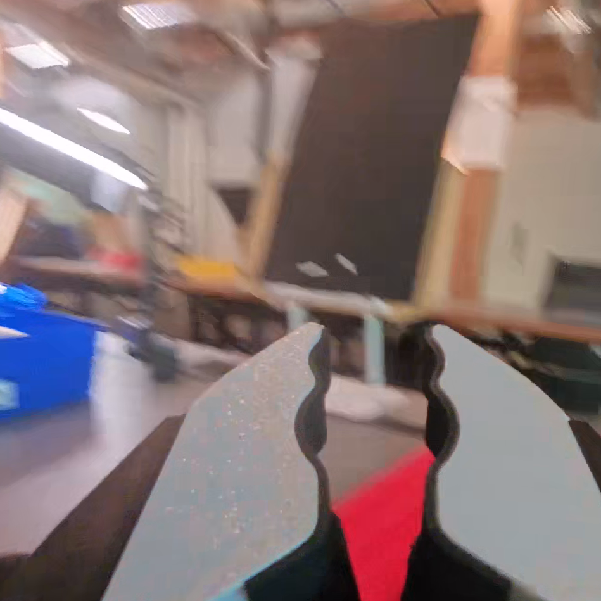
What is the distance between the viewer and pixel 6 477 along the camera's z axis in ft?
1.640

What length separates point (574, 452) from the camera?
7.8 cm

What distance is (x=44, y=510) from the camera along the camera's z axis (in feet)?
1.449

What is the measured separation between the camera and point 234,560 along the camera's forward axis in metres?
0.067

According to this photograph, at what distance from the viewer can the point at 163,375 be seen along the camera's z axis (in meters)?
0.844

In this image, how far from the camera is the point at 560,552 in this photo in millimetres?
61

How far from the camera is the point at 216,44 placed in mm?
5493
